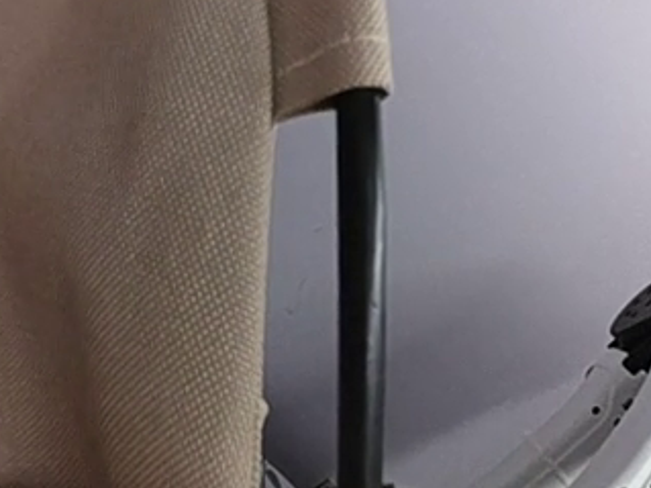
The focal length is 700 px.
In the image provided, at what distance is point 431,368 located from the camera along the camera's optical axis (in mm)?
676

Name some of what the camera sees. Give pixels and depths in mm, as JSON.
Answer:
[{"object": "black pole", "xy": [358, 301], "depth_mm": 82}]

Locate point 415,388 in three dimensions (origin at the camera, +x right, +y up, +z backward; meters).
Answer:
(0.088, -0.145, -0.683)

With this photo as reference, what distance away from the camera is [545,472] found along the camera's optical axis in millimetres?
427

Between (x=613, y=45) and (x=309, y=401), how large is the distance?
45.7cm

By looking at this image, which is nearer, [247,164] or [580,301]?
[247,164]

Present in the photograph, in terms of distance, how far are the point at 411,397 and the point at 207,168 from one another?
622 mm

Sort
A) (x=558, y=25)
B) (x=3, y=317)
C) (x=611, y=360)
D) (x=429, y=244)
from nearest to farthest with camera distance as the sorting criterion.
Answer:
(x=3, y=317) → (x=611, y=360) → (x=558, y=25) → (x=429, y=244)

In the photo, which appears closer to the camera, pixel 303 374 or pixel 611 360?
pixel 611 360

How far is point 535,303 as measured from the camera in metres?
0.64

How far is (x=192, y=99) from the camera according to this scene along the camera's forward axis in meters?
0.10

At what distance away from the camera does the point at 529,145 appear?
2.024 feet

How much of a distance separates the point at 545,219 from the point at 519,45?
16.3cm

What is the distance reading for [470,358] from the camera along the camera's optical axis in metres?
0.67

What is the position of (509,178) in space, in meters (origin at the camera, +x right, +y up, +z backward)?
(0.170, 0.059, -0.627)

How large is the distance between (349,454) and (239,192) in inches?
1.46

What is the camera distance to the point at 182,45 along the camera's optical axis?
3.85 inches

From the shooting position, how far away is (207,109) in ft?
0.32
